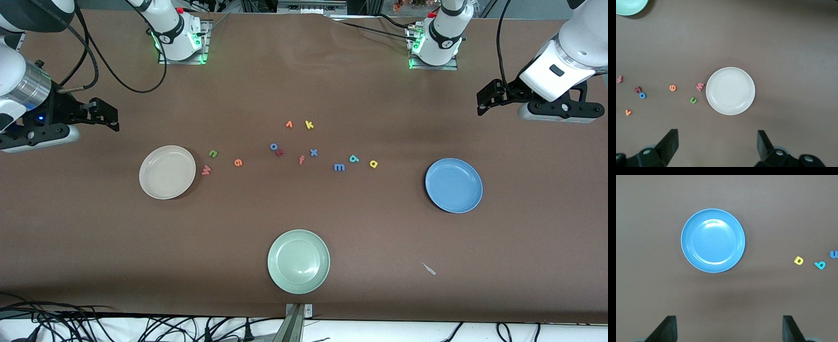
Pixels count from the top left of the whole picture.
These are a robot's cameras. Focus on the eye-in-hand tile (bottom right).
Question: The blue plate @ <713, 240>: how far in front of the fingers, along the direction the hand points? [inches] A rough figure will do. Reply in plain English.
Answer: Along the tool axis, the blue plate @ <713, 240> sits beyond the tool tip by 16 inches.

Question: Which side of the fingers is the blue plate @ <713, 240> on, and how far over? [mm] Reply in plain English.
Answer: Taken left-right from the claw, the blue plate @ <713, 240> is located 81 millimeters left.

